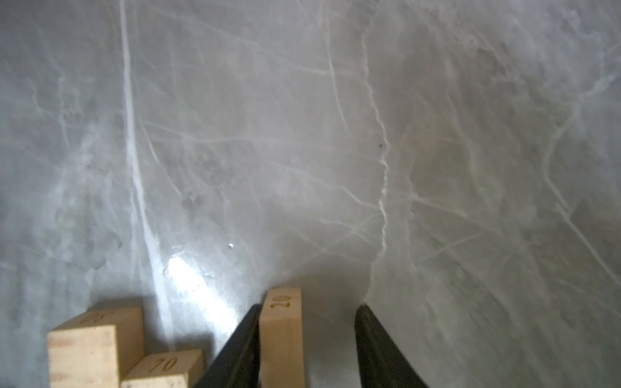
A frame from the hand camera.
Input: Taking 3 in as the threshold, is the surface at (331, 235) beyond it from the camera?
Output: Yes.
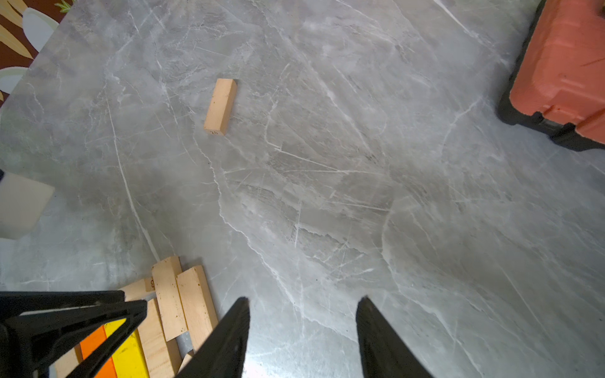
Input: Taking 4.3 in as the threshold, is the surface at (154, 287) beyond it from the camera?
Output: Yes.
